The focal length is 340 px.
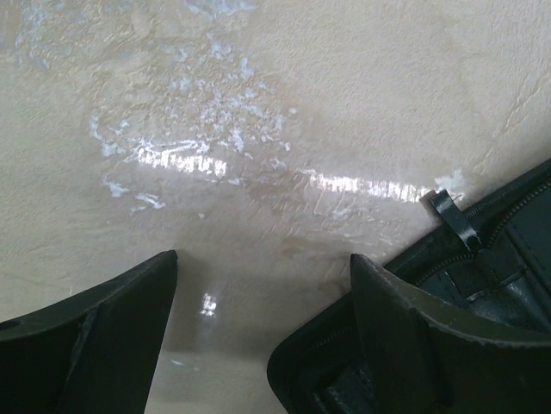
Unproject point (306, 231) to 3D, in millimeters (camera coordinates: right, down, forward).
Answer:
(12, 10, 151)

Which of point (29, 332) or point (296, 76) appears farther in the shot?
point (296, 76)

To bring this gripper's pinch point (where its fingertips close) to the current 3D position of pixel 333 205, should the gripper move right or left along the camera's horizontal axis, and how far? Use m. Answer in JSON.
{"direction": "right", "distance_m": 0.032}

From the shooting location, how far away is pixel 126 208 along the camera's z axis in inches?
5.92

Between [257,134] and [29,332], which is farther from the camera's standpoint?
[257,134]

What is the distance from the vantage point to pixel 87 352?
0.078 m

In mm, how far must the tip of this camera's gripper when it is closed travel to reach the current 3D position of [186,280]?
36

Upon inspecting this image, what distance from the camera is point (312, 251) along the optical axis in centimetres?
15.1

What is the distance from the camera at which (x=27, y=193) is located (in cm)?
15.0

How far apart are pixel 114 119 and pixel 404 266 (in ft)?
0.475

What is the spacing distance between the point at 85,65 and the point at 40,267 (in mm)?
93

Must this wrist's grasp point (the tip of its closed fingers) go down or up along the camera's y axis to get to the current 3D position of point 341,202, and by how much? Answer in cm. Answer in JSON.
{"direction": "up", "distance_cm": 2.8}

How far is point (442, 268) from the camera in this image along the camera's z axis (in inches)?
5.78

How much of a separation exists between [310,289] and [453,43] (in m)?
0.127

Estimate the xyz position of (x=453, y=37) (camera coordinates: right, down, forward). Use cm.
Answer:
(7.7, -7.7, 14.8)

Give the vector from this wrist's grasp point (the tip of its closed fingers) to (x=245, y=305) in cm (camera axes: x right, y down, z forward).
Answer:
(-0.8, 1.9, 0.4)

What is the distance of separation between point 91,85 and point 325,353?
6.17 inches

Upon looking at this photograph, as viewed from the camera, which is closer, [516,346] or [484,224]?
[516,346]

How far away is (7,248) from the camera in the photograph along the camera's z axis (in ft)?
0.495

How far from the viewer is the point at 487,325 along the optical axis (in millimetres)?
75

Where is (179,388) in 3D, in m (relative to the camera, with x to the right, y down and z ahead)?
(-0.047, 0.083, 0.154)

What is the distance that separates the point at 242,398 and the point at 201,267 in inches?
2.52

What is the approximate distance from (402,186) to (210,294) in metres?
0.099

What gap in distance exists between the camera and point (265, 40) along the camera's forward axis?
0.148 m

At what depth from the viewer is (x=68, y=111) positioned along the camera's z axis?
0.487ft
